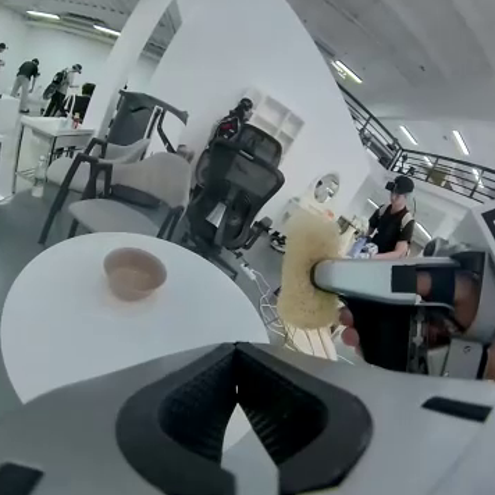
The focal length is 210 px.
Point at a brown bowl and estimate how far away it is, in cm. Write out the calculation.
Position in the image: (135, 273)
Edges: (122, 247), (146, 295)
Size in the image = sqrt((146 - 122)^2 + (295 - 247)^2) = 54 px
True size ≈ 10.3 cm
Distance from the camera = focal length * true size / size in the image = 210 * 10.3 / 54 = 40.1 cm
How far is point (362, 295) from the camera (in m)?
0.133
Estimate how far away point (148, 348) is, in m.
0.298
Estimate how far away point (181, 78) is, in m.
2.440
